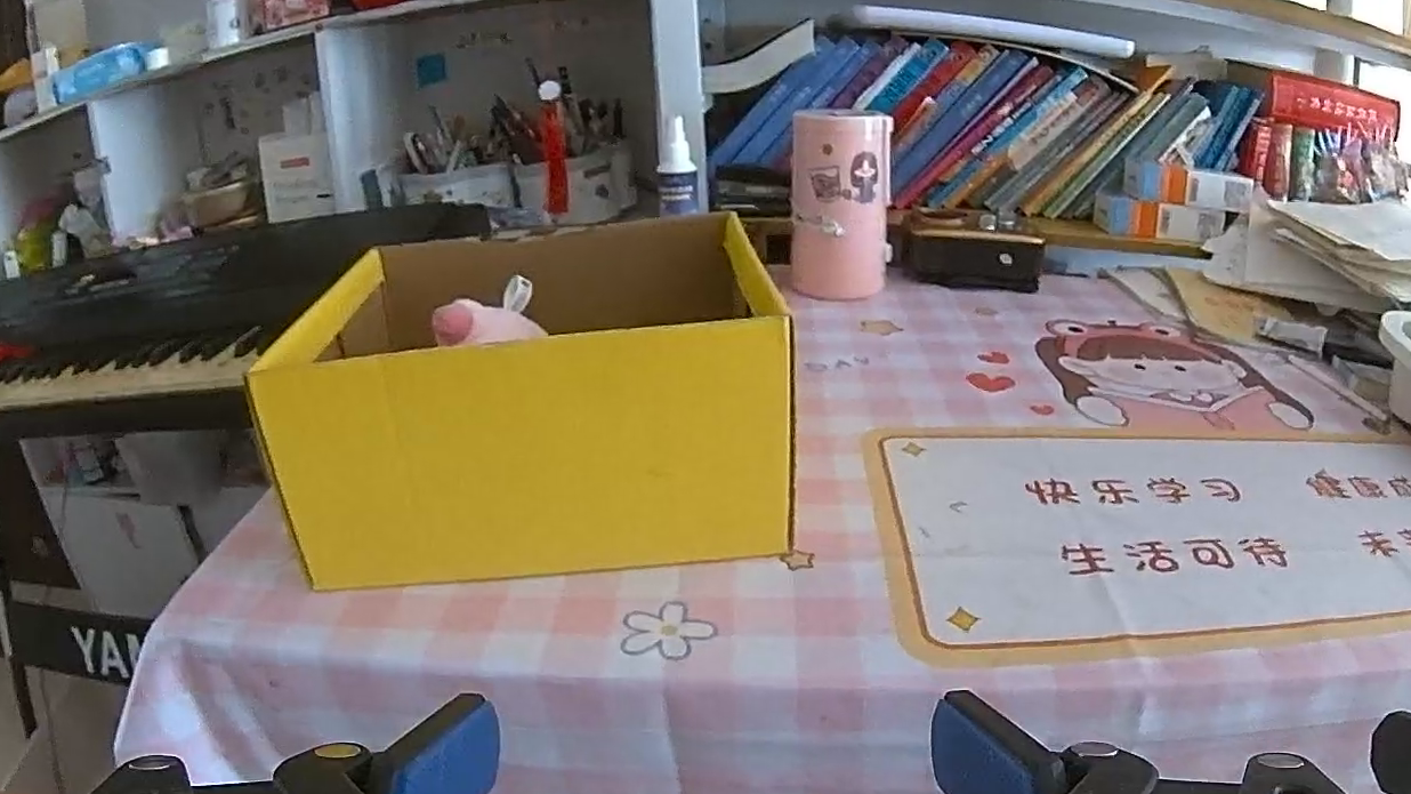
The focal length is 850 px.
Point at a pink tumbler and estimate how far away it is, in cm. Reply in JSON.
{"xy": [838, 147], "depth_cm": 64.1}
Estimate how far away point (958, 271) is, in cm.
72.6
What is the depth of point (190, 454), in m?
1.033
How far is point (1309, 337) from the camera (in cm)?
60.8
